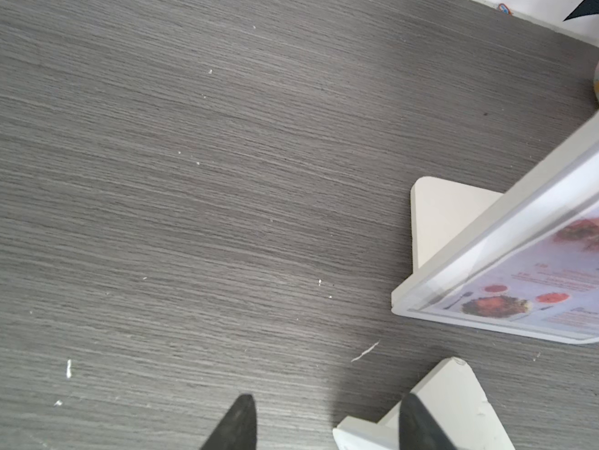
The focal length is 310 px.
Which direction and how far sideways to align the fingertips with the filled menu holder at <586, 270>? Use inches. Number only. Positive means right. Answer: +4.8
Give the along-axis distance from the fingertip plane to the filled menu holder at <586, 270>. Use inches. Number only. Answer: 2.3
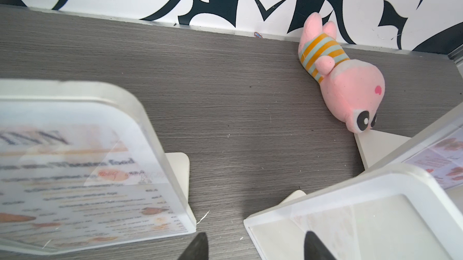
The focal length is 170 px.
Which direction and how far sideways to align the fingertips with the pink plush toy at <346, 83>? Use inches. Number only. Positive means right. Answer: +5.9
Give the along-axis distance from the fingertip plane to the pink plush toy at <346, 83>. Use inches. Number only. Answer: 8.9
